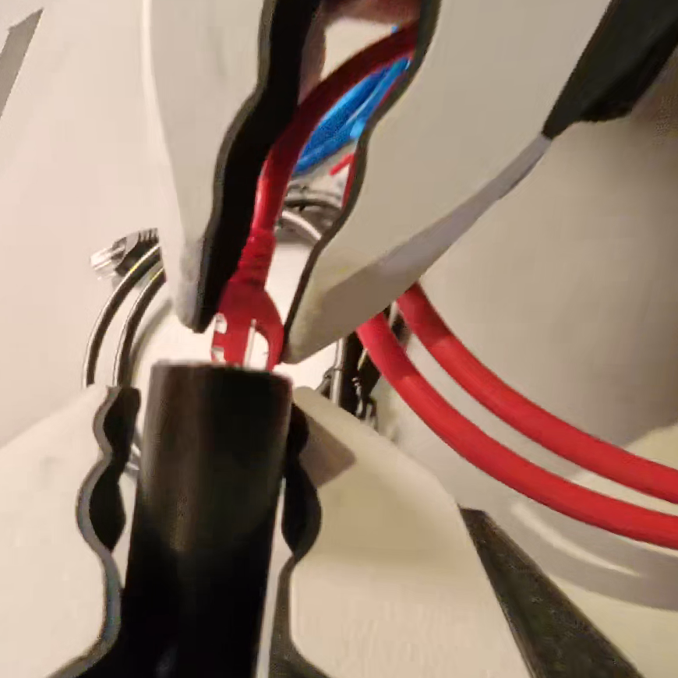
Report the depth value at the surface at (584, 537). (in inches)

6.0 inches

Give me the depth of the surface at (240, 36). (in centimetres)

10.6 centimetres

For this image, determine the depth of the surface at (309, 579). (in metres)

0.078 metres

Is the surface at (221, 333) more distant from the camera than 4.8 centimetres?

Yes

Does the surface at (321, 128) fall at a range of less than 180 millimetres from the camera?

No

